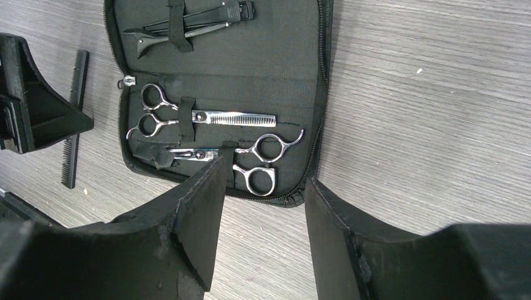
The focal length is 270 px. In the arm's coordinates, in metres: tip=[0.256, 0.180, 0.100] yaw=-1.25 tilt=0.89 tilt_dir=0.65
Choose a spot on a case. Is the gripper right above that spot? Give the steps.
Case: pixel (251, 67)
Going straight down, the gripper lands at: (300, 166)
Error right in the image ~ -0.042 m
Error up in the image ~ 0.083 m
Image right, in the arm's axes = (cos(yaw), sin(yaw)) = (cos(-1.25), sin(-1.25)) = (0.315, -0.949)
Image up, in the arm's axes = (-sin(yaw), cos(yaw)) = (0.949, 0.315)
Move = error right * image right + error up * image up = -0.042 * (0.315, -0.949) + 0.083 * (0.949, 0.315) = (0.066, 0.066) m
Goal = tip + move = (0.256, 0.180) + (0.066, 0.066) = (0.322, 0.246) m
Distance to move = sqrt(0.066**2 + 0.066**2) = 0.093 m
Lined up (within 0.02 m)? 0.093 >= 0.02, so no
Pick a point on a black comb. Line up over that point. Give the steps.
Black comb: pixel (82, 57)
Going straight down, the gripper lands at: (300, 166)
Error right in the image ~ -0.262 m
Error up in the image ~ 0.115 m
Image right, in the arm's axes = (cos(yaw), sin(yaw)) = (cos(-1.25), sin(-1.25)) = (0.315, -0.949)
Image up, in the arm's axes = (-sin(yaw), cos(yaw)) = (0.949, 0.315)
Move = error right * image right + error up * image up = -0.262 * (0.315, -0.949) + 0.115 * (0.949, 0.315) = (0.027, 0.285) m
Goal = tip + move = (0.256, 0.180) + (0.027, 0.285) = (0.283, 0.465) m
Distance to move = sqrt(0.027**2 + 0.285**2) = 0.286 m
Lined up to begin with (within 0.02 m)? 0.286 >= 0.02, so no
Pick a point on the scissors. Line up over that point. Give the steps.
Scissors: pixel (201, 154)
Going straight down, the gripper lands at: (300, 166)
Error right in the image ~ -0.094 m
Error up in the image ~ 0.007 m
Image right, in the arm's axes = (cos(yaw), sin(yaw)) = (cos(-1.25), sin(-1.25)) = (0.315, -0.949)
Image up, in the arm's axes = (-sin(yaw), cos(yaw)) = (0.949, 0.315)
Move = error right * image right + error up * image up = -0.094 * (0.315, -0.949) + 0.007 * (0.949, 0.315) = (-0.023, 0.091) m
Goal = tip + move = (0.256, 0.180) + (-0.023, 0.091) = (0.233, 0.271) m
Distance to move = sqrt((-0.023)**2 + 0.091**2) = 0.094 m
Lined up to begin with (within 0.02 m)? 0.094 >= 0.02, so no
